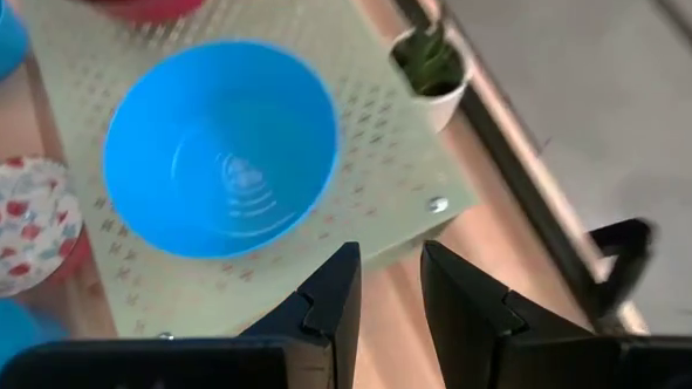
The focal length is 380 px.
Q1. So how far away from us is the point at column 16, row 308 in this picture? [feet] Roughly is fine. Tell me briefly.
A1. 1 foot, roughly.

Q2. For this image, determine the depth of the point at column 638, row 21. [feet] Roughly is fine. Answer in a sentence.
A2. The point at column 638, row 21 sits about 4 feet away.

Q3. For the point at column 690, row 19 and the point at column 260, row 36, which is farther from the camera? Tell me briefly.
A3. The point at column 690, row 19, by depth.

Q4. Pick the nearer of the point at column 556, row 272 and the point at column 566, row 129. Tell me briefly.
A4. the point at column 556, row 272

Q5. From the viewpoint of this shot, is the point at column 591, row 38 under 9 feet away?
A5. Yes

